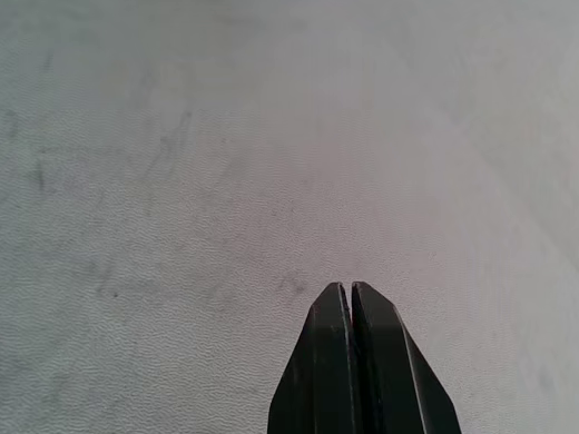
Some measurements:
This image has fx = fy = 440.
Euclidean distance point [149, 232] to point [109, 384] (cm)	4.6
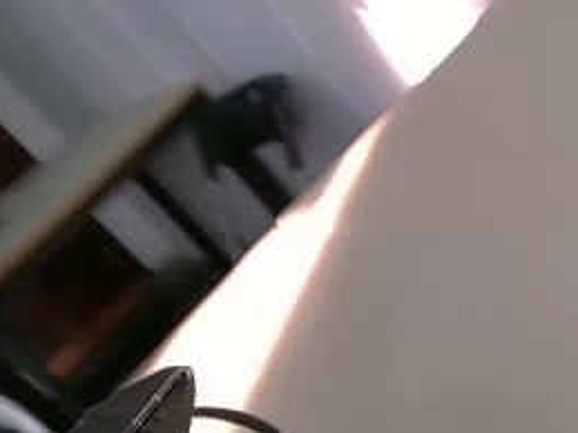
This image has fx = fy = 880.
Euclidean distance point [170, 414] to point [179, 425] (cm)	0.4
